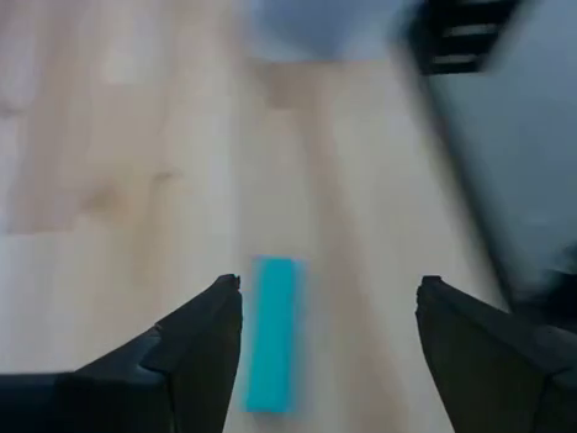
Quick check: width of the block at (x=271, y=331)? (Unit: cm) Answer in a sentence.
My estimate is 2.1 cm.
Figure out the length of the block at (x=271, y=331). (Unit: cm) Tell me briefly.
close to 7.9 cm
